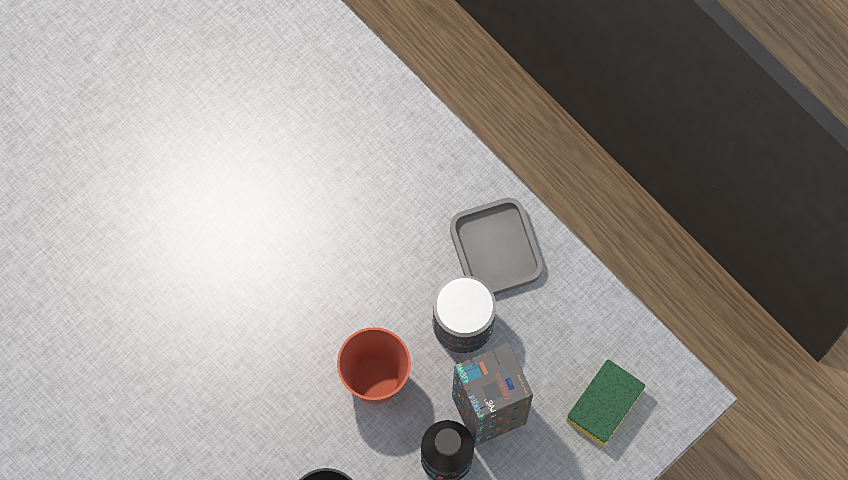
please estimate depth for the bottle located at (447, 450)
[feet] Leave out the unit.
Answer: 10.6
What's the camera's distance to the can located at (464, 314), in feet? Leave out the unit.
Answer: 10.8
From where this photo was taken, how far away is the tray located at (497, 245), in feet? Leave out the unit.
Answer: 11.2
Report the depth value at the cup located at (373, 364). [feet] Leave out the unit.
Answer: 11.1
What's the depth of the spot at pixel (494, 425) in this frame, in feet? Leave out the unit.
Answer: 10.7
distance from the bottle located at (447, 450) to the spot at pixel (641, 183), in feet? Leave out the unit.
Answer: 3.4
